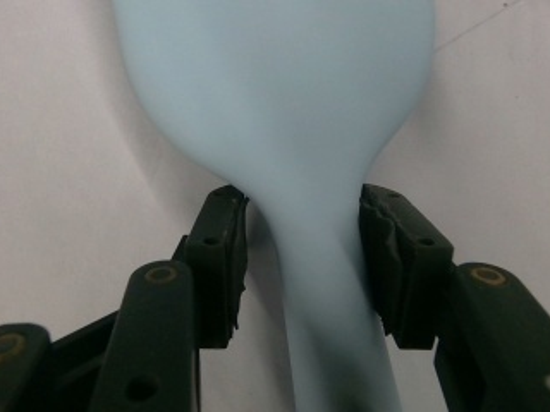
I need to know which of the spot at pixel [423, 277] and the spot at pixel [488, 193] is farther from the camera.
the spot at pixel [488, 193]
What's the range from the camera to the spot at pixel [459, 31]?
approximately 4.6 inches
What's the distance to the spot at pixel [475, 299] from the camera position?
approximately 2.4 inches
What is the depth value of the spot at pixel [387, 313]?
approximately 3.1 inches
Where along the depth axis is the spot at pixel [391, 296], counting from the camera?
approximately 3.0 inches
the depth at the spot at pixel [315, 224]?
approximately 3.1 inches
